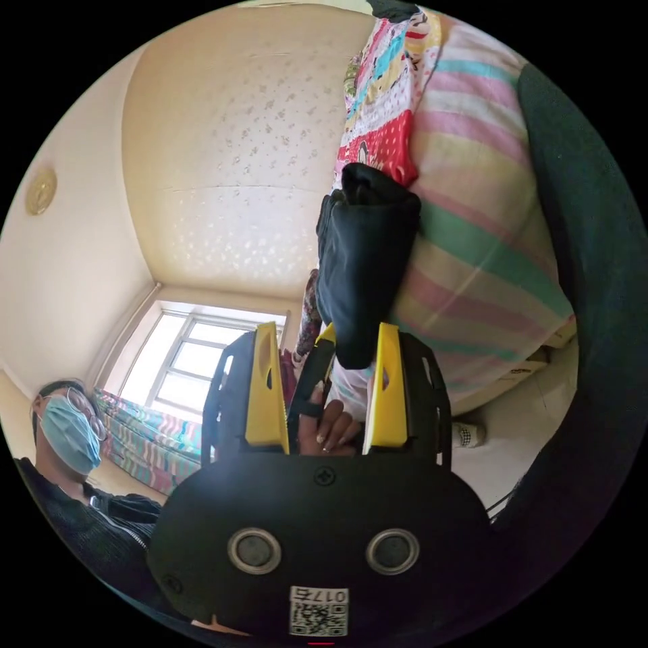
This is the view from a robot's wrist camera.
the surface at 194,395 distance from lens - 64 inches
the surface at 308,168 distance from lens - 49 inches
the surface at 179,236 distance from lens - 65 inches
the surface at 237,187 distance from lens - 53 inches
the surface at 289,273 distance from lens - 83 inches
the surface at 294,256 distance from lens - 76 inches
